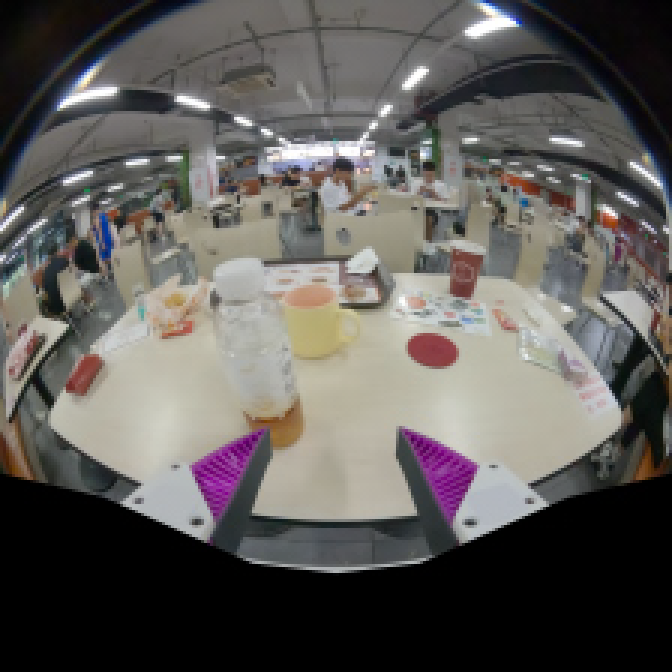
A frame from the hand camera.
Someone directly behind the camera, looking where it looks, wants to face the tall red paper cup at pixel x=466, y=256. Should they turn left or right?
Right.
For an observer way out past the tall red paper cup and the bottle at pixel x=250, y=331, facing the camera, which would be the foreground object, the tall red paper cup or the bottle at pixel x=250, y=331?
The tall red paper cup.
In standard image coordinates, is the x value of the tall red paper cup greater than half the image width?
Yes.
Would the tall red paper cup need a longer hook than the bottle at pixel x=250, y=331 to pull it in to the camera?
Yes.
